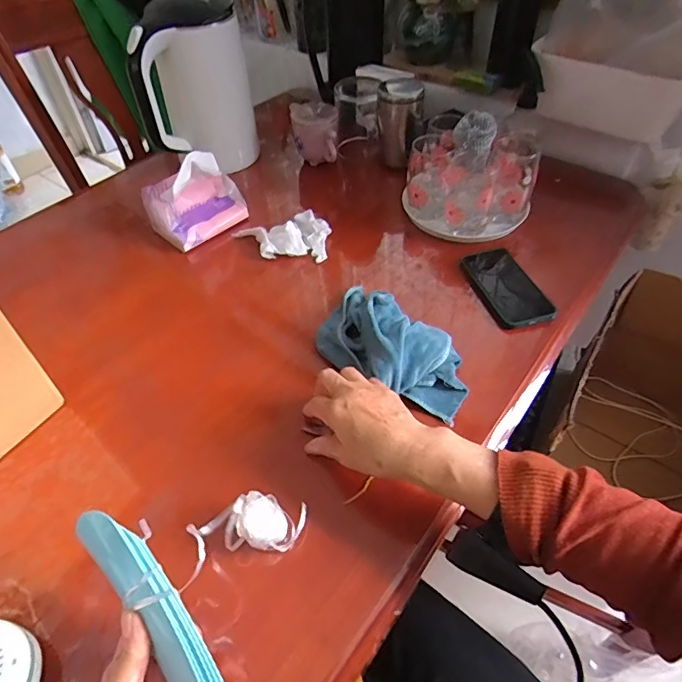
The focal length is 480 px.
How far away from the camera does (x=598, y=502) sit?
1.096 feet

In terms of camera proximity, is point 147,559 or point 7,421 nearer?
point 147,559

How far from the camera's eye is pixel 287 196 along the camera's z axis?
2.995 ft

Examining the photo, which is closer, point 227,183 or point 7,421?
point 7,421

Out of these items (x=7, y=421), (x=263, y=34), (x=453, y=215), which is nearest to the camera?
(x=7, y=421)

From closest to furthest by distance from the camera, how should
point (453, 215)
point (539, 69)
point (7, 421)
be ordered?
point (7, 421), point (453, 215), point (539, 69)

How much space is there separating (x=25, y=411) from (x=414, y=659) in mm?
490

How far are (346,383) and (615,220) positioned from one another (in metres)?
0.641

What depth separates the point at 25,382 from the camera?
467 millimetres

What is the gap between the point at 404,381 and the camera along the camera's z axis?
0.505 meters

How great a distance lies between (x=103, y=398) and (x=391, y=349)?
1.082 ft

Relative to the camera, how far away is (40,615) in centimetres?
37.6

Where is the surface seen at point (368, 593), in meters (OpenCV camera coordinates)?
(0.023, 0.213, 0.405)

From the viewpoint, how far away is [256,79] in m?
1.165

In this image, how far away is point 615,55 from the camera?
72.7 cm

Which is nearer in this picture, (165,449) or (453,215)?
(165,449)

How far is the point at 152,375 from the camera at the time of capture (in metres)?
0.564

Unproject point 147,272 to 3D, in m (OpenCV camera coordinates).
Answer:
(-0.274, -0.096, 0.679)

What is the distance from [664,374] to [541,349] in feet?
1.052

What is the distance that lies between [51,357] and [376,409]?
417mm

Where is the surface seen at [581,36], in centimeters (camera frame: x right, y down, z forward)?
(36.9, -46.6, 73.6)

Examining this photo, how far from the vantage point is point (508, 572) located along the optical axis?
36.2cm

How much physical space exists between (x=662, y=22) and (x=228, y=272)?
0.679 m
